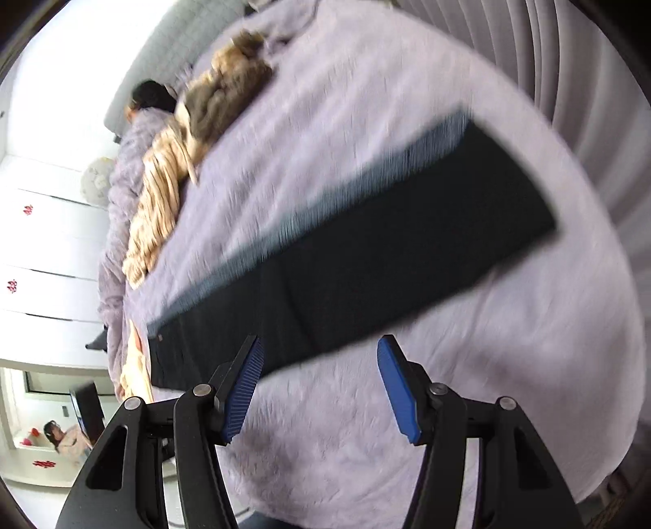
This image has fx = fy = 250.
Query: Could you estimate how far the spot at pixel (360,68) is from the camera (centimeters)? Number only.
Result: 24.9
Query: What's the depth of the spot at pixel (295,79) in this frame (centimeters)? Number only.
Result: 33.6
Query: distance from camera to the spot at pixel (211,136) (centimeters)? Number only.
Result: 46.5
Query: Tell me the distance from the camera to the spot at pixel (493,340). (Unit: centimeters) Number only.
Result: 14.8
Query: Which of the spot at pixel (282,411) and the spot at pixel (344,426) is at the greater distance from the camera?
Result: spot at pixel (282,411)
